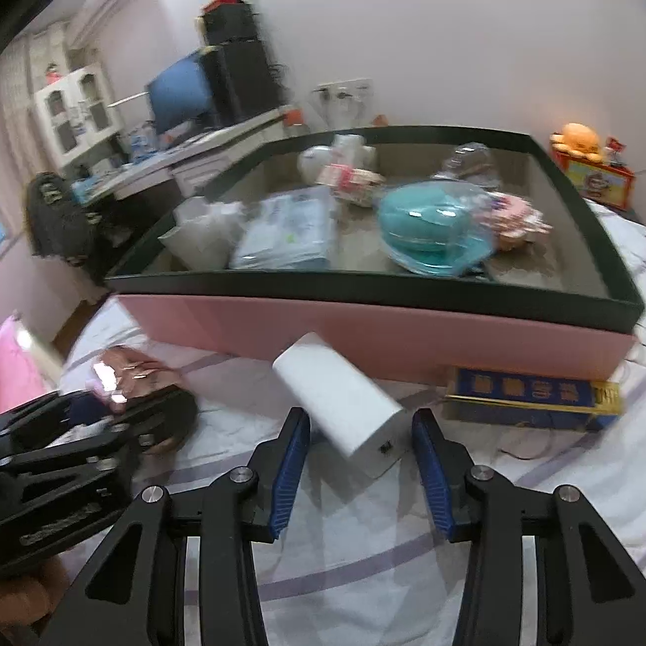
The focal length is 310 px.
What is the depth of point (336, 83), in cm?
95.8
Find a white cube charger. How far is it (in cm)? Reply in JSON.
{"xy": [354, 413], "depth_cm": 8.9}
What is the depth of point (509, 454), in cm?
10.6
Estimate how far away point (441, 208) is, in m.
0.138
